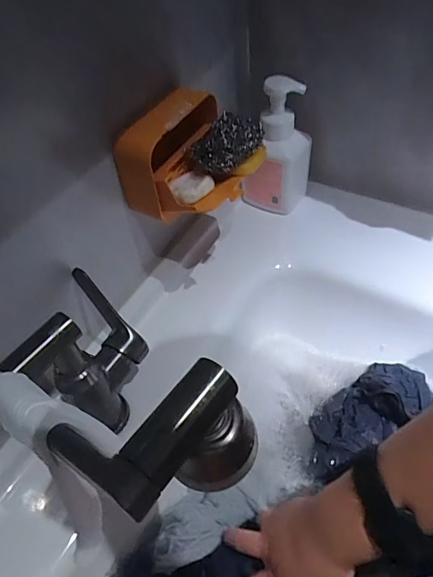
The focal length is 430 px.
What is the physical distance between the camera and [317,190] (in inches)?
25.69

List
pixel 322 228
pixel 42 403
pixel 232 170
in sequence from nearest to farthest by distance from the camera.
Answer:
pixel 42 403
pixel 232 170
pixel 322 228

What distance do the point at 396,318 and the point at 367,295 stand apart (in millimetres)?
44

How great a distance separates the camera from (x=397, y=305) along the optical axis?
20.75 inches

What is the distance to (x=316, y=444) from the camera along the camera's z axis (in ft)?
1.622

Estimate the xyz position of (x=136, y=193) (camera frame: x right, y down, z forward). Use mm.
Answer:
(-85, -100, 454)

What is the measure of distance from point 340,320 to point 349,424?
0.424 feet

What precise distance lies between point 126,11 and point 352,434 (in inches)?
19.97

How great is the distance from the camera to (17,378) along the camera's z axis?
0.293 metres

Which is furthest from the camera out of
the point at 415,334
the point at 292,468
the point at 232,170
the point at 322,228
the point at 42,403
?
the point at 322,228

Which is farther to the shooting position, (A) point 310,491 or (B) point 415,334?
(B) point 415,334

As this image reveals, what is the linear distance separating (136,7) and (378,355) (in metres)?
0.480

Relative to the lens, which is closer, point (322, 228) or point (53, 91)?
point (53, 91)

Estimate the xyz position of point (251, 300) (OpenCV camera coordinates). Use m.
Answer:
(0.047, 0.016, 0.571)

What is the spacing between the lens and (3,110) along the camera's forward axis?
0.574 m

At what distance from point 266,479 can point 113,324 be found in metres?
0.234

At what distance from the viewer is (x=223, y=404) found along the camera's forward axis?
0.738ft

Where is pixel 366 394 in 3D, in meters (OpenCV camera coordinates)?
(0.175, 0.123, 0.502)

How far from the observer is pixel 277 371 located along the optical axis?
555mm

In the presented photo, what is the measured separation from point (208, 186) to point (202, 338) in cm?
19.2

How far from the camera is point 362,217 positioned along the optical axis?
0.615 m

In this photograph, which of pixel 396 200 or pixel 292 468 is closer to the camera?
pixel 292 468

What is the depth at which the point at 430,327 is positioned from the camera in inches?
20.23
